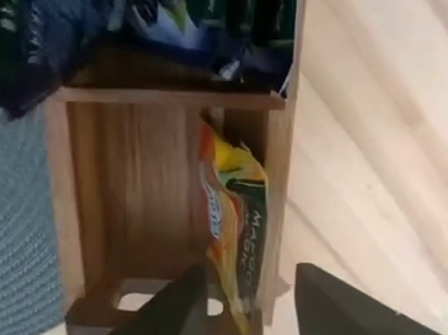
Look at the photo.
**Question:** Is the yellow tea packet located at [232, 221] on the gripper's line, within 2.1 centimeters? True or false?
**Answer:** True

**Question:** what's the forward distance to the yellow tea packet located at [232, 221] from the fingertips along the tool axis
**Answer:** Something like 2.4 centimeters.

